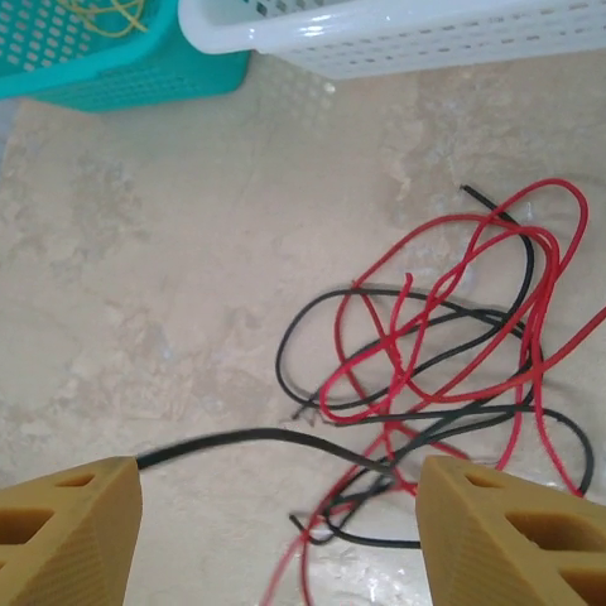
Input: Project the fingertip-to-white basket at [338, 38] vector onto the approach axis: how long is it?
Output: 17.5 centimetres
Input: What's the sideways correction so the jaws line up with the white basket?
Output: right: 2.4 centimetres
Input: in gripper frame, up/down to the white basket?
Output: up: 7.7 centimetres
